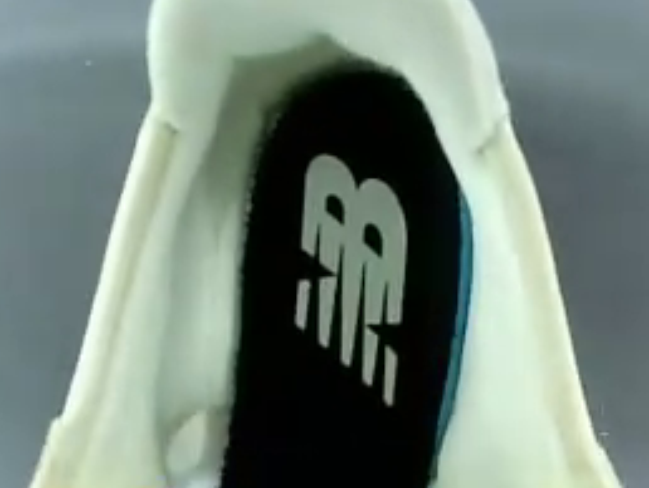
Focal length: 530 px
Checking: how far is the surface at (x=36, y=212) from my camera right now? Roughly is fine. Use a full sentence.
Answer:
The range from the camera to the surface at (x=36, y=212) is 18cm.
Tell me how far into the scene the surface at (x=632, y=275) sits, measured from the camera. Roughly is fine. Use a full sentence.
Answer:
The surface at (x=632, y=275) has a depth from the camera of 17cm.
How far apart are the surface at (x=625, y=84) and the surface at (x=16, y=456) in real space, point to point? Roughly is fine. Use a full sentence.
Answer:
The real-world distance between the surface at (x=625, y=84) and the surface at (x=16, y=456) is approximately 28cm.
please estimate depth for the surface at (x=610, y=353)
Roughly is fine. Use a full sentence.
Answer:
The range from the camera to the surface at (x=610, y=353) is 17cm.
Give me the depth of the surface at (x=625, y=84). Roughly is fine. Use a full sentence.
Answer:
Looking through the camera, the surface at (x=625, y=84) is about 17cm away.
I want to know how far the surface at (x=124, y=270) is from the camera. Roughly is fine. Use a full sentence.
Answer:
In this image, the depth of the surface at (x=124, y=270) is roughly 9cm.
What's the distance from my viewpoint to the surface at (x=16, y=456)? Roughly is fine. Use a full sentence.
Answer:
The surface at (x=16, y=456) is at a depth of 17cm.
Let me check the distance from the surface at (x=36, y=212) to the surface at (x=632, y=275). Roughly is fine. Use a full sentence.
Answer:
A straight line from the surface at (x=36, y=212) to the surface at (x=632, y=275) would be 22cm long.
